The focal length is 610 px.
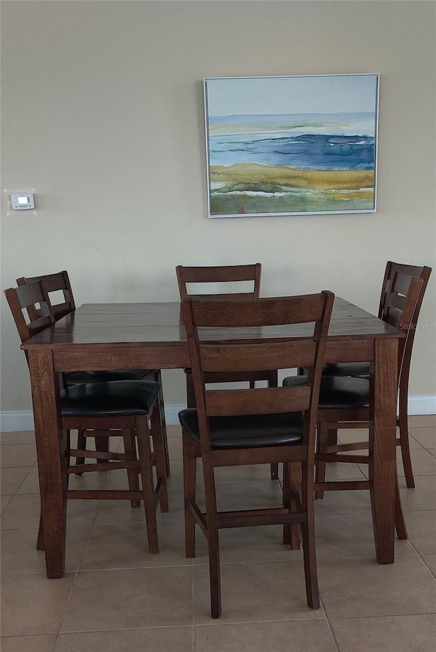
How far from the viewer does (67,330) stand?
2.26m

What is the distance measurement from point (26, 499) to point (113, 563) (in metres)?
0.71

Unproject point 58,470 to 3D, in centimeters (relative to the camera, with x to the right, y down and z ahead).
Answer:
(-54, 49, 205)

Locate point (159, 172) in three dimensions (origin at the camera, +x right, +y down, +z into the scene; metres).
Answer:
(-0.33, -0.86, 3.38)

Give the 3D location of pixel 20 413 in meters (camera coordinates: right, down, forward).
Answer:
(-1.17, 0.52, 3.58)

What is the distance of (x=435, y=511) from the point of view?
2.44 meters

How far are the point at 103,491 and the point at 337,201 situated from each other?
6.86 ft

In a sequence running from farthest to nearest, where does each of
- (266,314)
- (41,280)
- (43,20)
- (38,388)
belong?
(43,20)
(41,280)
(38,388)
(266,314)

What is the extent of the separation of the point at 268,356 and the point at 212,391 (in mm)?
201

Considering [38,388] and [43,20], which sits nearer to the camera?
[38,388]

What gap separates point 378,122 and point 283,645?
2.68 metres

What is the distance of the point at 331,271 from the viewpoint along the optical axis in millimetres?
3498

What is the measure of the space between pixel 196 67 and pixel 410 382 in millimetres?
2186

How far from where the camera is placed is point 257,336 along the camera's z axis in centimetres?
210

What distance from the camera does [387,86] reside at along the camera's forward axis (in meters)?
3.32

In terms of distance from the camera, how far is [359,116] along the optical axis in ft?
10.8

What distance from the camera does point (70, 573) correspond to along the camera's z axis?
6.84ft

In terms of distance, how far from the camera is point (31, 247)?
3434 mm

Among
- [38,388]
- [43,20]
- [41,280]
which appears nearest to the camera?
[38,388]

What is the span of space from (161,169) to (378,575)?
2.35 meters

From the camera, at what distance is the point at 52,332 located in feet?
7.29

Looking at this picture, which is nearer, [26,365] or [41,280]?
[41,280]

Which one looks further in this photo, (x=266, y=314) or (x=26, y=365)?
(x=26, y=365)
